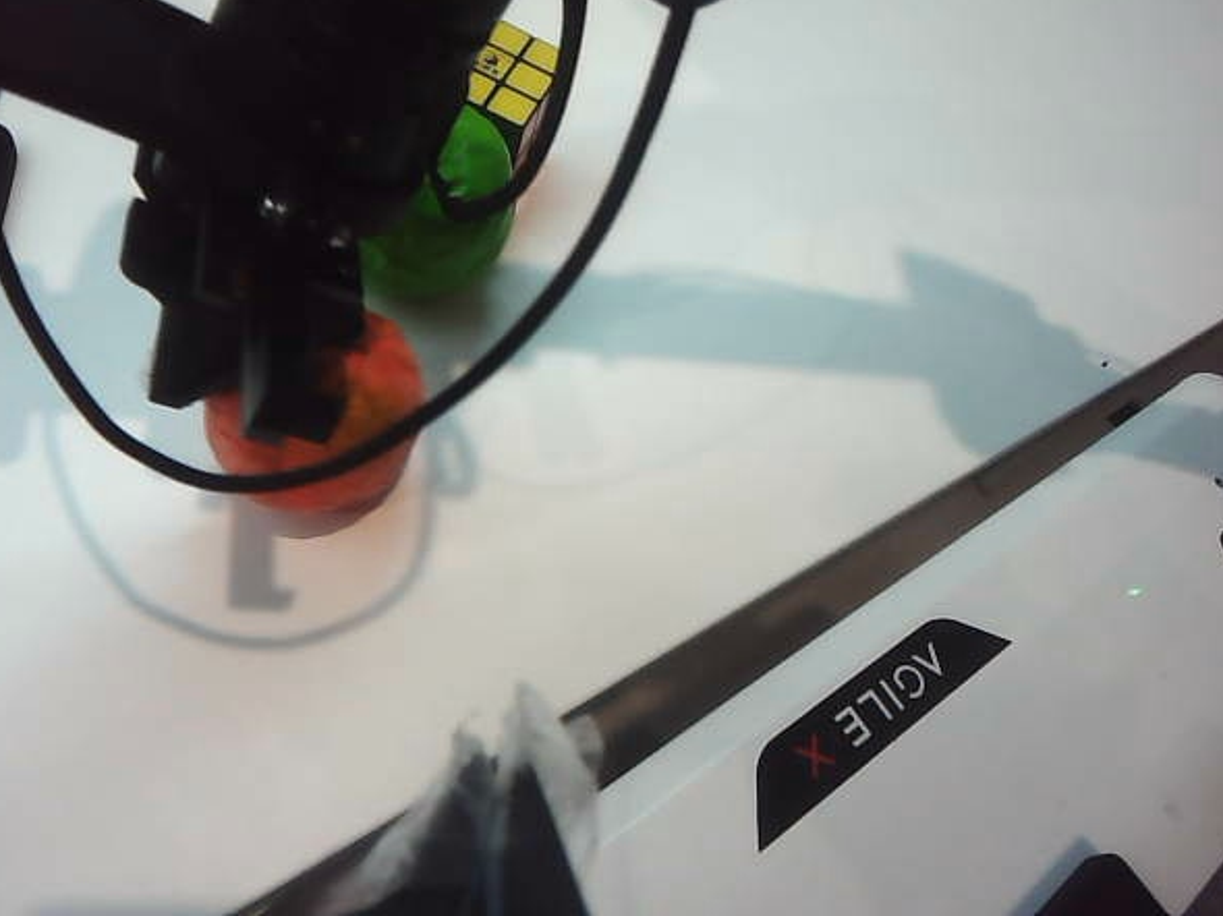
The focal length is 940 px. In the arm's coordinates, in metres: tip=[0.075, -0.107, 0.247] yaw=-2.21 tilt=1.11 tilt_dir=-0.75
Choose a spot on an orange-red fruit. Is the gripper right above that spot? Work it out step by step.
Orange-red fruit: pixel (384, 371)
Spot straight below the gripper: below the image
Offset right in the image ≈ -0.024 m
Offset up in the image ≈ 0.148 m
Image right, in the arm's axes = (cos(yaw), sin(yaw)) = (cos(-2.21), sin(-2.21)) = (-0.597, -0.803)
Image up, in the arm's axes = (-sin(yaw), cos(yaw)) = (0.803, -0.597)
Move = offset right · image right + offset up · image up = -0.024 · (-0.597, -0.803) + 0.148 · (0.803, -0.597) = (0.133, -0.069) m
New position = tip + move = (0.075, -0.107) + (0.133, -0.069) = (0.208, -0.176) m
Length of the move = √(0.133² + (-0.069)²) = 0.150 m
Lined up (within 0.02 m)? 0.150 ≥ 0.02, so no
